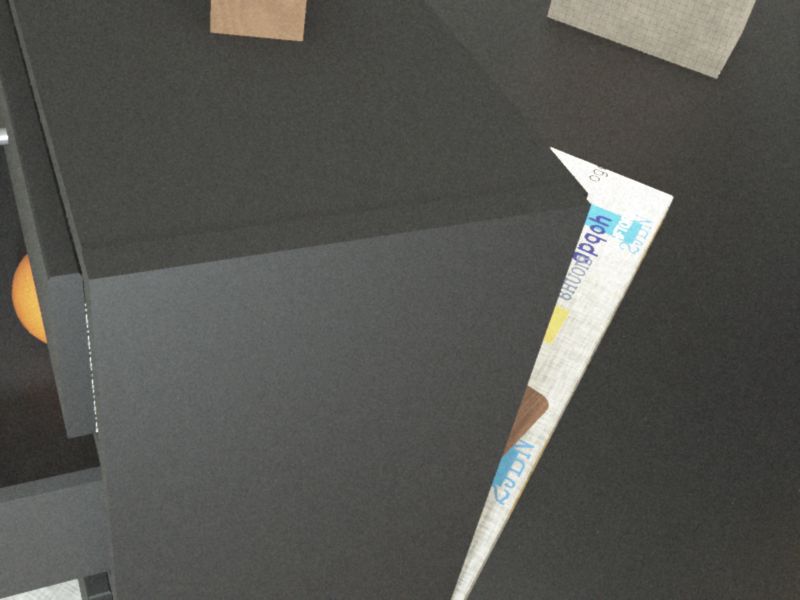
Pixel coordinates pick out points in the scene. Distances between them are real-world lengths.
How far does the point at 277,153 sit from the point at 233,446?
0.424 ft

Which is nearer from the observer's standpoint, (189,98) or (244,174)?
(244,174)

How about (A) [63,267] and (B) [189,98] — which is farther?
(B) [189,98]

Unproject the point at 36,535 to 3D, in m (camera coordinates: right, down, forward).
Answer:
(-0.171, 0.111, 0.459)

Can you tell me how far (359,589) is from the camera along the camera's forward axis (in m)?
0.568

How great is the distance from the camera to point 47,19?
0.456m

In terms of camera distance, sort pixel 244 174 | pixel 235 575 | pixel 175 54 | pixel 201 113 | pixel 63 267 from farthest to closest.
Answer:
pixel 235 575, pixel 175 54, pixel 201 113, pixel 244 174, pixel 63 267

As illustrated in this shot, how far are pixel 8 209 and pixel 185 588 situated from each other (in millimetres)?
332

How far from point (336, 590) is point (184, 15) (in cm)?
32.3

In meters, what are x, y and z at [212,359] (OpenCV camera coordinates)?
(-0.074, 0.023, 0.385)

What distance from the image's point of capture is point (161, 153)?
0.393 metres

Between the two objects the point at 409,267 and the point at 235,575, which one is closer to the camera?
the point at 409,267

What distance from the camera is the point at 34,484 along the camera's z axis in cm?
44.3

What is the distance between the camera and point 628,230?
1005mm

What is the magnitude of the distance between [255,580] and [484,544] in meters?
0.232

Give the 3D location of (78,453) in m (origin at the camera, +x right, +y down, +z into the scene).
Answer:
(-0.180, 0.086, 0.547)

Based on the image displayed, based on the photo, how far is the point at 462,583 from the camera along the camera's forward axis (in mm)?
674

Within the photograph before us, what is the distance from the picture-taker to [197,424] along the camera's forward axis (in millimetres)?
409

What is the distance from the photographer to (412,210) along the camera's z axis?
390 millimetres

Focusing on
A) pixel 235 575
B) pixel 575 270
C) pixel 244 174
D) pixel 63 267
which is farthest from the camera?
pixel 575 270

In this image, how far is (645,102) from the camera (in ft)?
9.170

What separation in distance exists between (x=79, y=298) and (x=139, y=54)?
0.443ft

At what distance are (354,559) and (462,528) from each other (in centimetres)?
6.7
